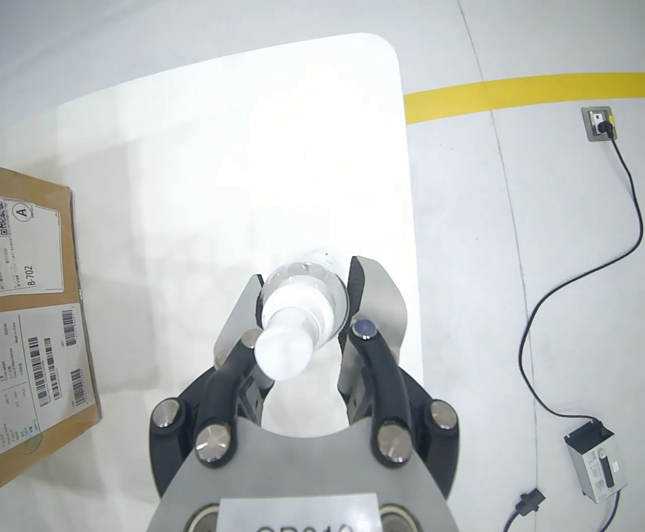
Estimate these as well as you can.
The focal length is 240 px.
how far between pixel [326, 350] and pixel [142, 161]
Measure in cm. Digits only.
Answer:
22.9
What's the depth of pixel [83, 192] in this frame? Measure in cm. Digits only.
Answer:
21.7
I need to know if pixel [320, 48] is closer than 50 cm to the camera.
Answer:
Yes
